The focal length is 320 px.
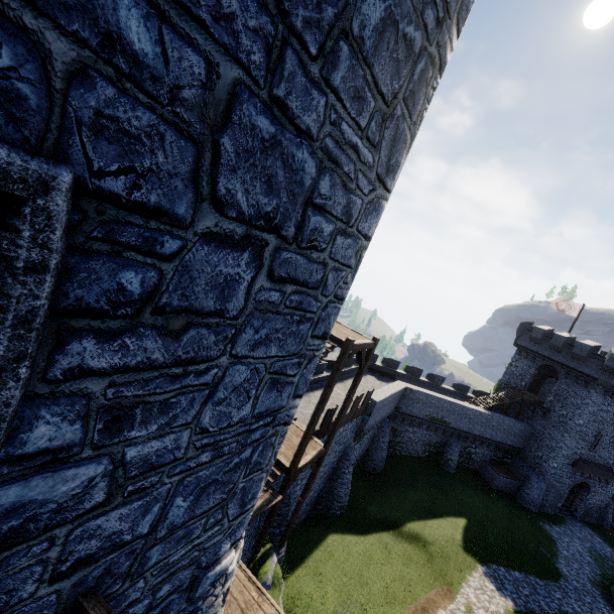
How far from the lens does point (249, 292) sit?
2824 millimetres

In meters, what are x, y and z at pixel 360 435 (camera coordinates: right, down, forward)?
(3.95, 9.55, 24.19)

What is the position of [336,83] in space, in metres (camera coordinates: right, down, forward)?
(0.23, -1.81, 2.60)

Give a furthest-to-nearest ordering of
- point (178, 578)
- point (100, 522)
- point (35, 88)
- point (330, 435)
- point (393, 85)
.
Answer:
point (330, 435), point (178, 578), point (393, 85), point (100, 522), point (35, 88)

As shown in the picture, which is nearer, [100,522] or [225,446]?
[100,522]

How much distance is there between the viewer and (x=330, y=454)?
2124cm

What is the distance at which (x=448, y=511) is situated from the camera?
26620 millimetres

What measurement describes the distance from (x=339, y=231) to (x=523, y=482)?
41.5 m

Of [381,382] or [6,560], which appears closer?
[6,560]

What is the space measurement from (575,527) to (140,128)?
154 feet

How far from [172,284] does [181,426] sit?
4.62ft

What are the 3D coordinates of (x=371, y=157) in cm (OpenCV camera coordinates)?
(69, -161, 348)

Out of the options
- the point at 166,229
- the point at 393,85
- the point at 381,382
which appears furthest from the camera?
the point at 381,382

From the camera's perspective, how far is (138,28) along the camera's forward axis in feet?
4.80

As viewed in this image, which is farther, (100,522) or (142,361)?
(100,522)

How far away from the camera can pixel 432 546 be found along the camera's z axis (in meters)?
22.5

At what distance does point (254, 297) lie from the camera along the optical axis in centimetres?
291

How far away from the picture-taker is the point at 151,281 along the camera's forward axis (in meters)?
2.04

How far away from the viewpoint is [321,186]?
2993mm

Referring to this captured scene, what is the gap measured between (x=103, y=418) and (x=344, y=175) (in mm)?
2907

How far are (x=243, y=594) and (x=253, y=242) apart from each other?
10.3 metres

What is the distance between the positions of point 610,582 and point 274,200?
40371 mm

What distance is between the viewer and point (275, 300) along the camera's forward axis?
318cm
